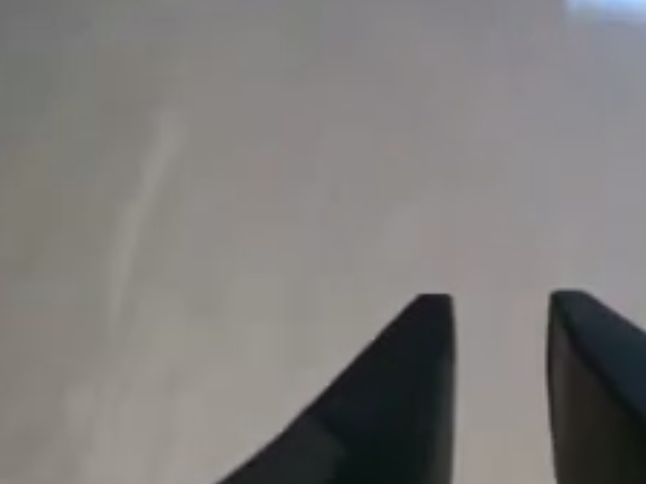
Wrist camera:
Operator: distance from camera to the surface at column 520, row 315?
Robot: roughly 9.3 inches
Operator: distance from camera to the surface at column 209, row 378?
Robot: roughly 8.5 inches
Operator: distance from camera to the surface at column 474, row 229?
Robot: roughly 10.2 inches
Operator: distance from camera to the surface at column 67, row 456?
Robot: roughly 7.8 inches
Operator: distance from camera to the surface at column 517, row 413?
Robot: roughly 8.5 inches
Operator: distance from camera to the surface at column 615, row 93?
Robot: roughly 12.4 inches
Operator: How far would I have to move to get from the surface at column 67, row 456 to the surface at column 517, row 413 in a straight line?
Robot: roughly 3.9 inches
